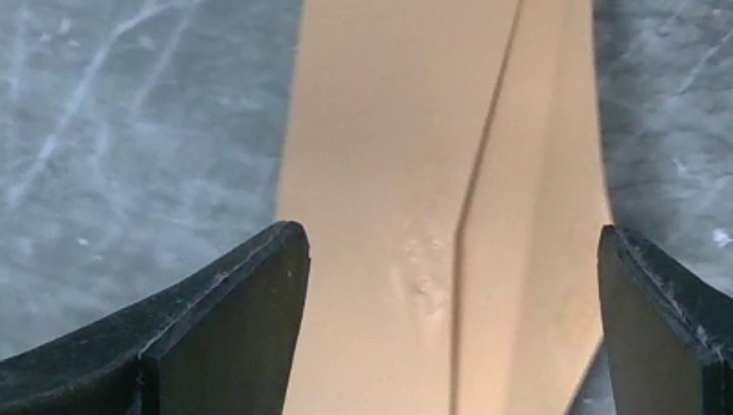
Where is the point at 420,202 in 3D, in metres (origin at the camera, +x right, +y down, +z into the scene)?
(0.022, -0.002, 0.316)

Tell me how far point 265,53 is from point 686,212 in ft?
0.613

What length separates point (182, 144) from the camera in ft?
1.203

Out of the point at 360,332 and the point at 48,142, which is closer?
the point at 360,332

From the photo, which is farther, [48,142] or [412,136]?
[48,142]

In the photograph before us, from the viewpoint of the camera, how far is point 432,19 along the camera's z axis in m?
0.309

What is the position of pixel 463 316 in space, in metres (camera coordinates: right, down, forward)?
(0.039, 0.043, 0.314)

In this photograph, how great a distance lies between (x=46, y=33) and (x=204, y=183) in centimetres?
11.3

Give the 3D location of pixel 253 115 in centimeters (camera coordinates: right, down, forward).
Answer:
(-4.8, -4.1, 35.0)

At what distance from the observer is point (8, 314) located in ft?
1.374

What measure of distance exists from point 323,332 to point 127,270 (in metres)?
0.105

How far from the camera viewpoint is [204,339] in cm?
10.2

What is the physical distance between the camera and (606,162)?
0.287 m

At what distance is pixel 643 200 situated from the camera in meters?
0.282

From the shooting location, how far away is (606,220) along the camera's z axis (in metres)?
0.249

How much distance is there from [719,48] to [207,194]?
0.736ft

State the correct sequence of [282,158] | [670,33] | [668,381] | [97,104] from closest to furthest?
[668,381]
[670,33]
[282,158]
[97,104]

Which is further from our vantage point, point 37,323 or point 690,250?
point 37,323

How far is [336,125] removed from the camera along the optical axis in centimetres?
33.0

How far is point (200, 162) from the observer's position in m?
0.363

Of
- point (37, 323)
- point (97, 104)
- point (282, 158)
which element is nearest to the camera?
point (282, 158)

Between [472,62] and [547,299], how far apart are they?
0.314 ft
